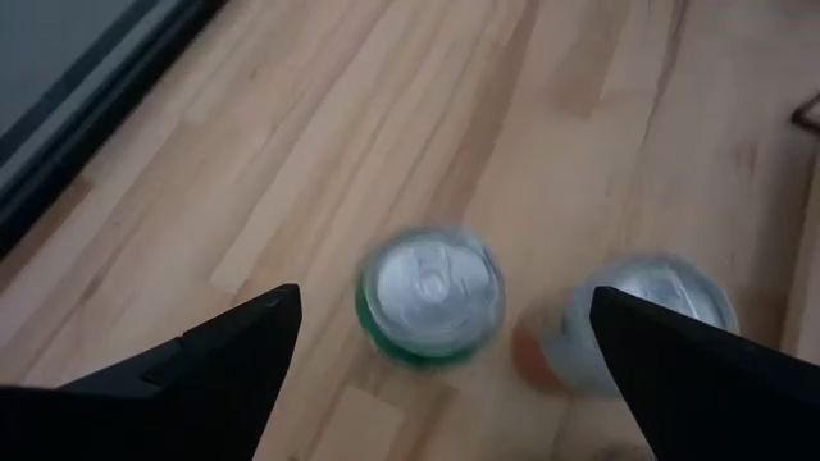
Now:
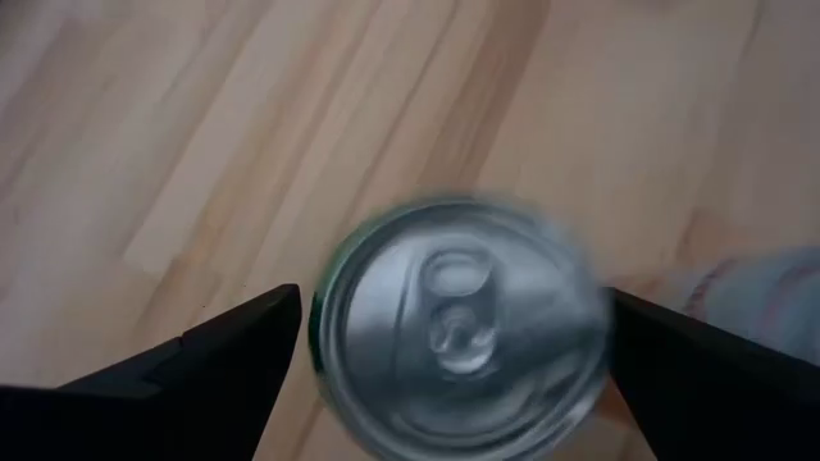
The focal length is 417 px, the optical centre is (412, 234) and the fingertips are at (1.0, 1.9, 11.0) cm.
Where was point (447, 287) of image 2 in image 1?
[433, 264]
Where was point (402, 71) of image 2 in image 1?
[411, 146]
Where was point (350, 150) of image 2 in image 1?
[374, 201]
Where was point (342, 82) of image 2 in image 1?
[369, 155]
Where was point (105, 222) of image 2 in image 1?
[197, 256]
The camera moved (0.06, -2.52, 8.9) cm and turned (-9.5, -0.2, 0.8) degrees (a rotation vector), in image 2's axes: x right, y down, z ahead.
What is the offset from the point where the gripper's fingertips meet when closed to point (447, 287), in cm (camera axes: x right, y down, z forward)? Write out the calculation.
Same point in image 1: (433, 264)
Lens distortion: small
Without the rotation = (433, 264) rotated by (9.5, 0.2, -0.8) degrees = (434, 194)
Shift in y = 194 − 287 = -93 px
Pixels from centre = 194 − 234 = -40 px
Depth = (focal length × move down − pixels from centre × move ahead) ÷ shift = (417 × (-2.52) − (-40) × 8.9) ÷ (-93) = (-1050.84 − (-356)) ÷ (-93) = -694.84 ÷ (-93) = 7.5 cm
Right of the camera = (x − centre x) × depth ÷ focal length = (447 − 412) × 7.5 ÷ 417 = 0.6 cm
Down from the camera = (y − centre y) × depth ÷ focal length = (287 − 234) × 7.5 ÷ 417 = 1.0 cm
From the fingertips = (right, down, depth) − fingertips = (0.6, 1.0, 7.5) − (1.0, 1.9, 11.0) = (-0.4, -0.9, -3.5) cm
Between the fingers? no
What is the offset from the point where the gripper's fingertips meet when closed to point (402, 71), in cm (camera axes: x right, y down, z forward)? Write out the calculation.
Same point in image 1: (411, 146)
Lens distortion: small
Without the rotation = (411, 146) rotated by (9.5, 0.2, -0.8) degrees = (411, 70)
Shift in x = 411 − 402 = 9 px, too small to triangulate
Depth ≈ 22.6 cm
Right of the camera = (x − centre x) × depth ÷ focal length = (402 − 412) × 22.6 ÷ 417 = -0.5 cm
Down from the camera = (y − centre y) × depth ÷ focal length = (71 − 234) × 22.6 ÷ 417 = -8.8 cm
From the fingertips = (right, down, depth) − fingertips = (-0.5, -8.8, 22.6) − (1.0, 1.9, 11.0) = (-1.5, -10.7, 11.6) cm
Between the fingers? no
